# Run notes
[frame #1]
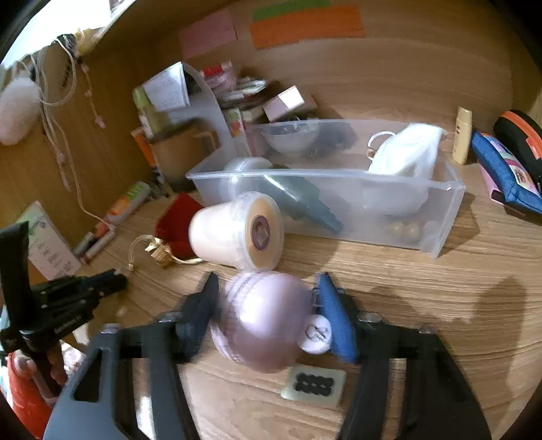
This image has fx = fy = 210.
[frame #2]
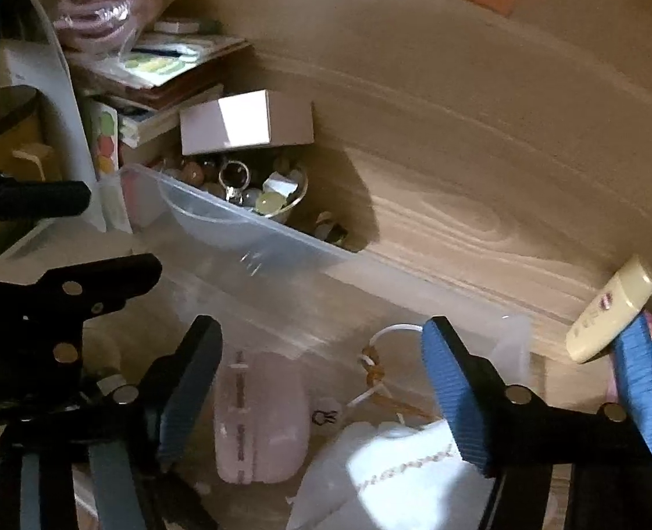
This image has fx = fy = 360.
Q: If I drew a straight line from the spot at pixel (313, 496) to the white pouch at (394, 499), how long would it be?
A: approx. 4.4 centimeters
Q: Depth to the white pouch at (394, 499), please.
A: approx. 9.3 centimeters
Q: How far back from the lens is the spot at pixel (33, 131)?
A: approx. 18.1 centimeters
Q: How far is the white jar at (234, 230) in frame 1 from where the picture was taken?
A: approx. 14.8 centimeters
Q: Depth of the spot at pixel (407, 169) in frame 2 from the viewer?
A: approx. 26.2 centimeters
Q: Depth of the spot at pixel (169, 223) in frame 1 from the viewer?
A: approx. 23.2 centimeters
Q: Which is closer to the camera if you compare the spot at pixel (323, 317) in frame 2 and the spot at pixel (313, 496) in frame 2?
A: the spot at pixel (313, 496) in frame 2
